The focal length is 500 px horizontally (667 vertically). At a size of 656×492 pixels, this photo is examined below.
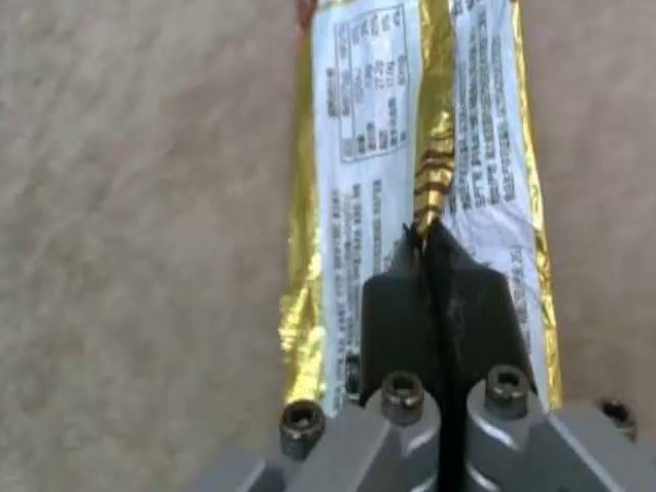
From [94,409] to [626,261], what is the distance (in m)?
0.156

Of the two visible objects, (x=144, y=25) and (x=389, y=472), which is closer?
(x=389, y=472)

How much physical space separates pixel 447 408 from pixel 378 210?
0.186ft

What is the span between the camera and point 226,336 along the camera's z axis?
0.147 m

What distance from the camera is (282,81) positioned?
0.528ft

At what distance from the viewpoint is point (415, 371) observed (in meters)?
0.097

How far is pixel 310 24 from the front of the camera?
0.160m

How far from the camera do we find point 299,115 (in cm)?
15.6

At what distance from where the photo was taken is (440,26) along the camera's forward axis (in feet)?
0.480

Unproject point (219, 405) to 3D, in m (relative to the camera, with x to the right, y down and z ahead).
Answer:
(-0.030, 0.034, 0.142)

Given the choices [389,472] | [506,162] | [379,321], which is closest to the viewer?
[389,472]

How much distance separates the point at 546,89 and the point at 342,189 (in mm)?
69

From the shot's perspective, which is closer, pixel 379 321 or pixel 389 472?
pixel 389 472

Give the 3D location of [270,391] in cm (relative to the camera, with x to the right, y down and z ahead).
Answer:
(-1.6, 3.1, 14.1)

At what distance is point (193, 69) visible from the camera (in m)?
0.166

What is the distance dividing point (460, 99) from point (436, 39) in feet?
0.053

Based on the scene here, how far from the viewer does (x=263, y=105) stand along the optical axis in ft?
0.526

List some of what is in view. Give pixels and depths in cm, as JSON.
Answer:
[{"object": "gold wrapper", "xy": [427, 98], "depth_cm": 14.3}]
